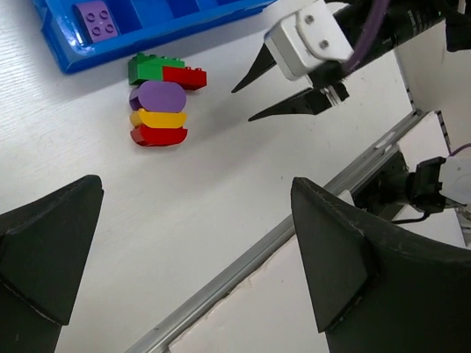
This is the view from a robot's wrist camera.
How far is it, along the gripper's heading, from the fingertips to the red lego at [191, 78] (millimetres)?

265mm

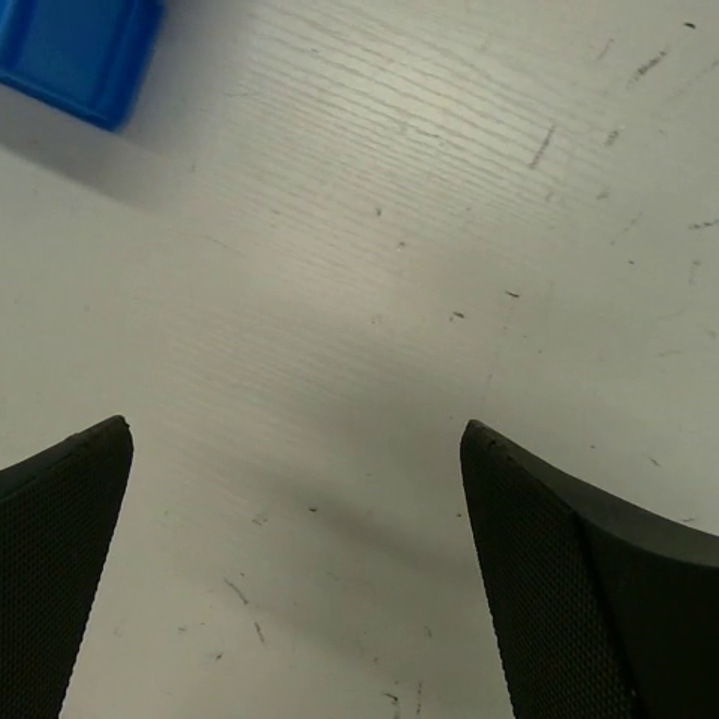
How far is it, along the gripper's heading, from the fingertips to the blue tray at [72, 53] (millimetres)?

130mm

